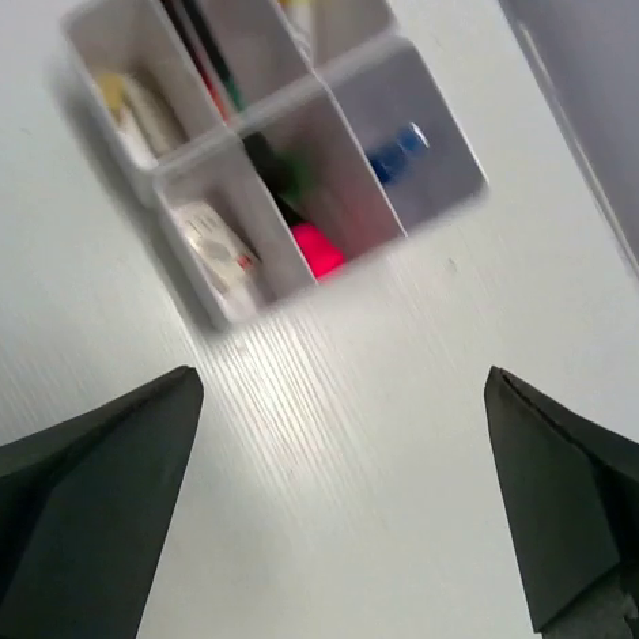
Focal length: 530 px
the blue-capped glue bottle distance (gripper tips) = 6.8 inches
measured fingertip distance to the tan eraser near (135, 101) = 11.6 inches
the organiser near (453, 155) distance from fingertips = 7.2 inches
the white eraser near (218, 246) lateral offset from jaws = left: 3.7 inches
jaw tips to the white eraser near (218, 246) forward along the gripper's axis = 7.2 inches
